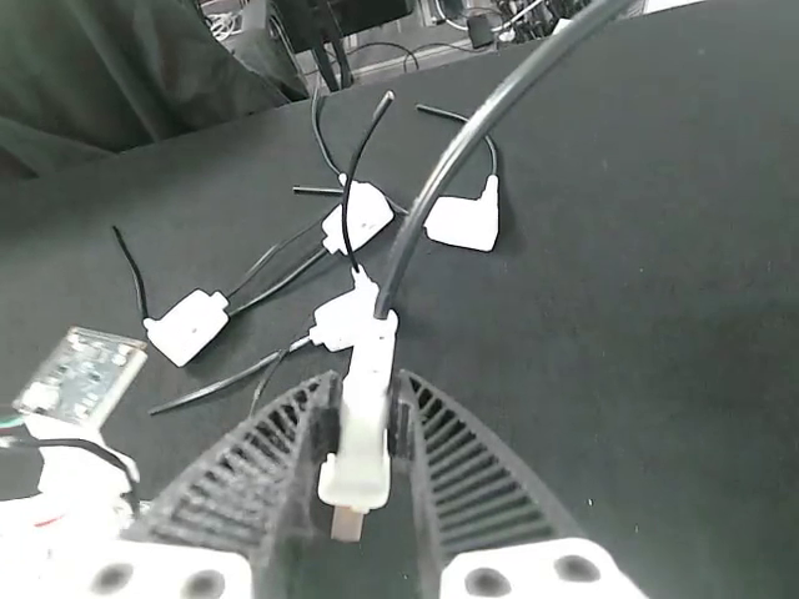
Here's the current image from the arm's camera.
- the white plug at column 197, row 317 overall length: 5.7 cm
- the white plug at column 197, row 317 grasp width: 3.7 cm
